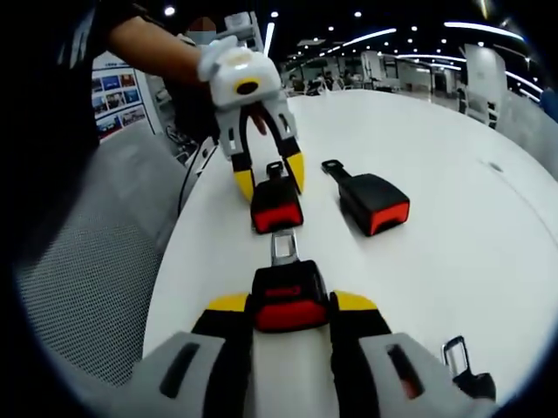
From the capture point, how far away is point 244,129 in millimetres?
213

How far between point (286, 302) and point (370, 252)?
86mm

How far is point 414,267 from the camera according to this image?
0.391ft

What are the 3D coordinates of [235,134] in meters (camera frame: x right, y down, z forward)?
(-0.059, -0.096, 0.203)

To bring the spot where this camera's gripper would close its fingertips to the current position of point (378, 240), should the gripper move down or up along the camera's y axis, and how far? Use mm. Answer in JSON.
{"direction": "up", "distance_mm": 37}

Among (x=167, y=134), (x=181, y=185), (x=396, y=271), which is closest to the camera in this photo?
(x=396, y=271)

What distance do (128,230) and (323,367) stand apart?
276mm

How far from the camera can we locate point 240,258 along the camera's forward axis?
0.561 feet

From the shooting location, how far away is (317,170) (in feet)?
0.877

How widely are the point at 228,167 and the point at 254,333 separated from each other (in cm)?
31.7

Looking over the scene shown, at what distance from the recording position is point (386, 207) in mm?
137

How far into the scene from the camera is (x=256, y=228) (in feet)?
0.613

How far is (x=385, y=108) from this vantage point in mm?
546

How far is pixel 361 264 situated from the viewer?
0.138 m

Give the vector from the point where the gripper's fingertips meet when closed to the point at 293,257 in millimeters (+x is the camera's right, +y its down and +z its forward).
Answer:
(3, -25, 25)

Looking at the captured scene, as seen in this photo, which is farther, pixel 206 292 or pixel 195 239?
pixel 195 239

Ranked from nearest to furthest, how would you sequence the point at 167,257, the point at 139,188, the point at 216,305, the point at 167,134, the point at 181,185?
the point at 216,305 < the point at 167,257 < the point at 139,188 < the point at 181,185 < the point at 167,134

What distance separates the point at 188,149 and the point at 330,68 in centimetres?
532.1

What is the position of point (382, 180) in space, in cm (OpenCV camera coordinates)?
(10.0, -3.4, 16.8)

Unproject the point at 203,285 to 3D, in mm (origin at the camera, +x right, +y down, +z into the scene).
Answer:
(-77, 68, 153)

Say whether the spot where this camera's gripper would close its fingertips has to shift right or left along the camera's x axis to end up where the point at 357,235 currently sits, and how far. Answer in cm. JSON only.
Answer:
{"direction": "right", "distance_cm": 6.4}

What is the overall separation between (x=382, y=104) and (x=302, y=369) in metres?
0.895

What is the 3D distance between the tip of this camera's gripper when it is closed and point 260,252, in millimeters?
59

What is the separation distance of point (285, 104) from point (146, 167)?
256mm

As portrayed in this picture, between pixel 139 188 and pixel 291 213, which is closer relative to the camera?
pixel 291 213

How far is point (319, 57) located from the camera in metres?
4.112

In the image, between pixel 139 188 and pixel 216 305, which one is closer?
pixel 216 305
